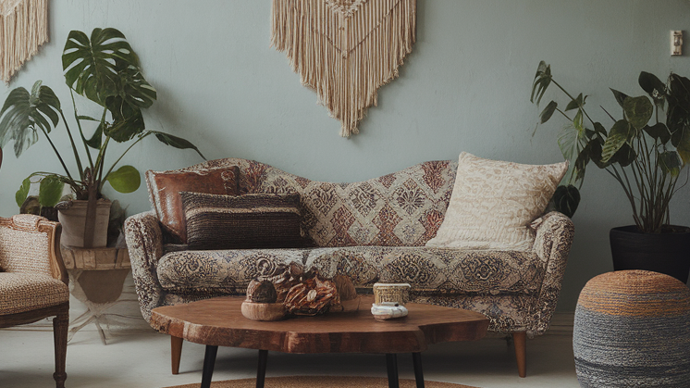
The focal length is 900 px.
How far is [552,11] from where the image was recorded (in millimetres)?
4678

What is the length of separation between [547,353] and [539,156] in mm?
1027

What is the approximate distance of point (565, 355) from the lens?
426 centimetres

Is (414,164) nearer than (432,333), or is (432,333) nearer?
(432,333)

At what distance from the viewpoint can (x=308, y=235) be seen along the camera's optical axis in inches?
175

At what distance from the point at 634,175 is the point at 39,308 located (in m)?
2.96

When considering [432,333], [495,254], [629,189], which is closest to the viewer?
[432,333]

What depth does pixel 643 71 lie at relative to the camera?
456cm

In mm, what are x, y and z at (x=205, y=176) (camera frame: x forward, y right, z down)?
(4320, -672, -85)

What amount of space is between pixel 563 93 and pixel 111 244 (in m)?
2.43

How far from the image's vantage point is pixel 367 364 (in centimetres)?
404

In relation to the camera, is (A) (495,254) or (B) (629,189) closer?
(A) (495,254)

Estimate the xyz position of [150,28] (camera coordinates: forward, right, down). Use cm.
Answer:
(466, -102, -87)

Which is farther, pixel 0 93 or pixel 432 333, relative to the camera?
pixel 0 93

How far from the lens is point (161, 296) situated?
383cm

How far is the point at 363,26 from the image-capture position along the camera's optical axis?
465 centimetres

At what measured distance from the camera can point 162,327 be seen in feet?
9.24

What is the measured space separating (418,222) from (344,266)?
2.43 ft

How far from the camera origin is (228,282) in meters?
3.79

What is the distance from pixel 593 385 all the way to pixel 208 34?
254 centimetres

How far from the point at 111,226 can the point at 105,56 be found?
33.9 inches

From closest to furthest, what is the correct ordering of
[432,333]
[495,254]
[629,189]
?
1. [432,333]
2. [495,254]
3. [629,189]

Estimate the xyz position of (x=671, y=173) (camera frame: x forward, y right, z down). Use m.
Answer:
(4.20, 1.47, -0.09)
